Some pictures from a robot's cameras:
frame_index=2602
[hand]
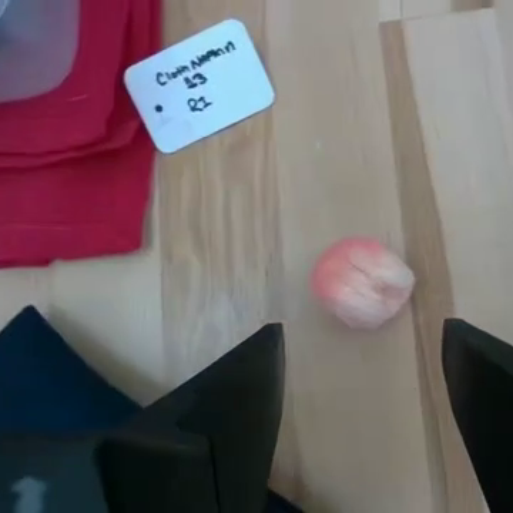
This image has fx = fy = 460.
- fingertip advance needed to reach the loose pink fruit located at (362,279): 36 mm
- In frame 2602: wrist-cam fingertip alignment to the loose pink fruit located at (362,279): 4 mm to the right and 1 mm up
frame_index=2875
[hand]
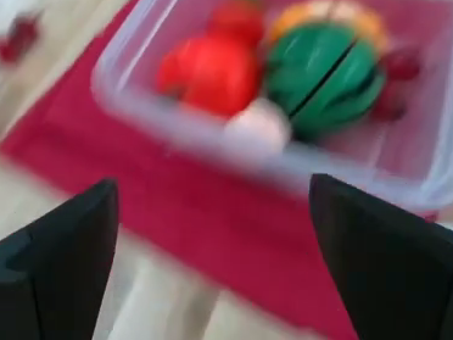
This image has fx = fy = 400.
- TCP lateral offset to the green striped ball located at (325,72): 62 mm to the right
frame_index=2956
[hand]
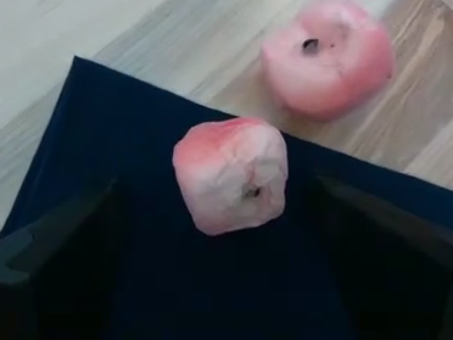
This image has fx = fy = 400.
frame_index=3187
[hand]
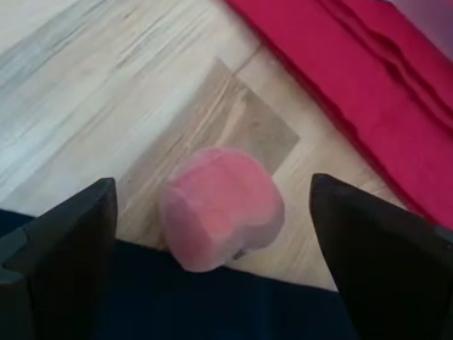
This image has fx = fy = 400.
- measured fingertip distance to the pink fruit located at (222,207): 7 mm
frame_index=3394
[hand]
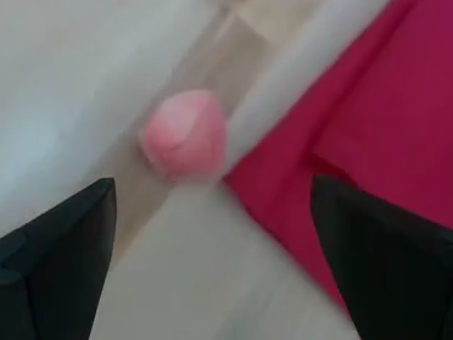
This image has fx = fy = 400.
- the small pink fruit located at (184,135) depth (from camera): 122 mm
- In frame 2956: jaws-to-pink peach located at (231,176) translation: 3 mm to the right, 15 mm up and 18 mm back
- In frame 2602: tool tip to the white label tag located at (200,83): 123 mm
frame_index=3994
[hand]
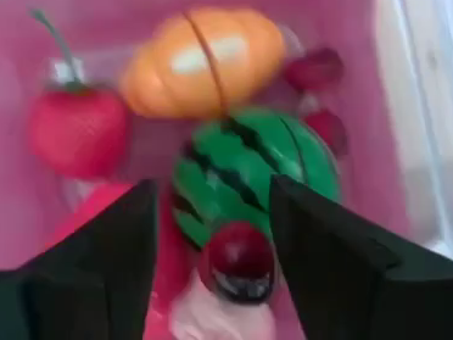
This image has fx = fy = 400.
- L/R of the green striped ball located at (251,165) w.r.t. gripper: right
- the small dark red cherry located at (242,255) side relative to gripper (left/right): right
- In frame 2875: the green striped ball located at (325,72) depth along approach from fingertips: 92 mm
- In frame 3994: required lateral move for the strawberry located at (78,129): left
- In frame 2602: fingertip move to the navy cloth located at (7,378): 118 mm to the left, 37 mm down and 38 mm forward
